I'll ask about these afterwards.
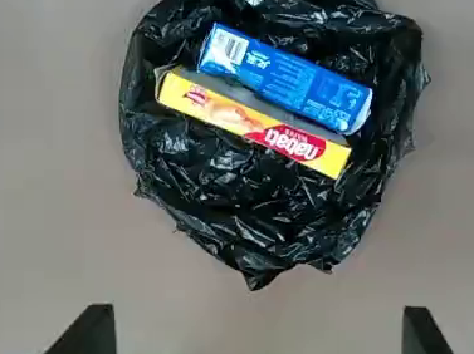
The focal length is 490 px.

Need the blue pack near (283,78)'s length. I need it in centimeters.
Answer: roughly 18.6 centimetres
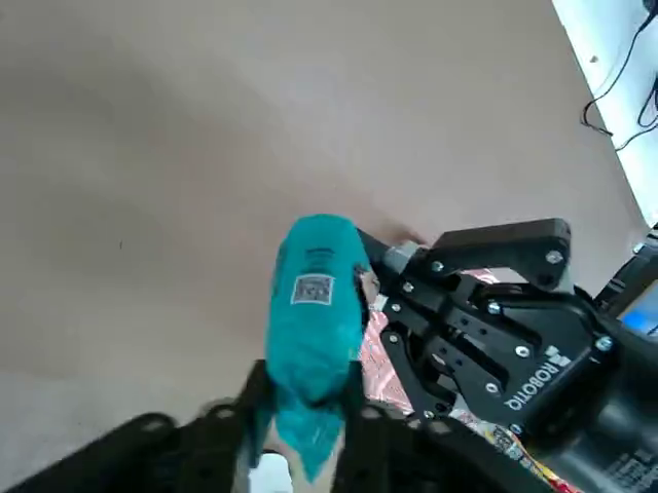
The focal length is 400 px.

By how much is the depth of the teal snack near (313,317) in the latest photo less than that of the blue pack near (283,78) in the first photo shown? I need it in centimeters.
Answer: 36.6 centimetres
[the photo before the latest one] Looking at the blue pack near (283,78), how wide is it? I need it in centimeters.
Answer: roughly 5.5 centimetres
